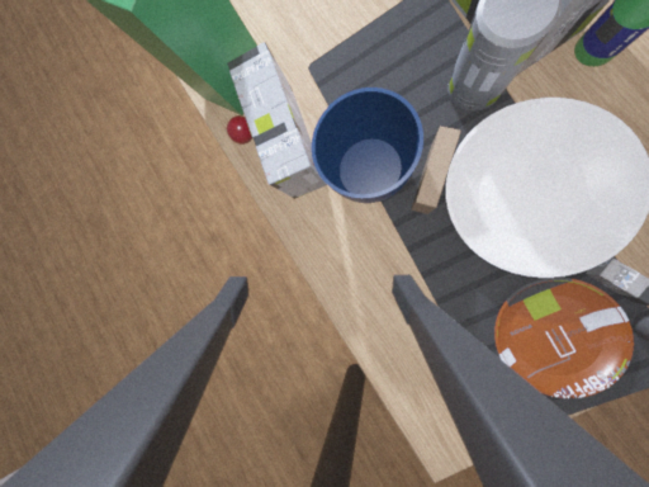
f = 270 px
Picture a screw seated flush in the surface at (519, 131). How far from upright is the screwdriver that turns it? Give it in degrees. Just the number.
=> 29
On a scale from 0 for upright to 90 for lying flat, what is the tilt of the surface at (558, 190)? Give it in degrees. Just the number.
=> 90
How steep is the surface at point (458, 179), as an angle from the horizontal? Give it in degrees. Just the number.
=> 34
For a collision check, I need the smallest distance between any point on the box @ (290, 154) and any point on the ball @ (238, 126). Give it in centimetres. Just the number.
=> 1.8
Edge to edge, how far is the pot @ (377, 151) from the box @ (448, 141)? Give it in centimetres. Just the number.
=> 1.3
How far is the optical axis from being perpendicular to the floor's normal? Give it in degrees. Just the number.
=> 78
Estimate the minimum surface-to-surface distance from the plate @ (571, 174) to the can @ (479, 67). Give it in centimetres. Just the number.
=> 1.6
